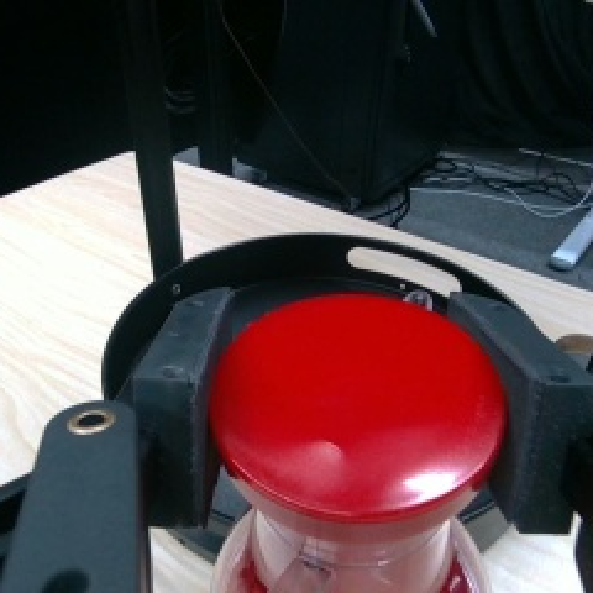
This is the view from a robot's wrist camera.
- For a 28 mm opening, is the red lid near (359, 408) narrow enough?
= nope
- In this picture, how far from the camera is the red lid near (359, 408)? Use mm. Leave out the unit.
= 73
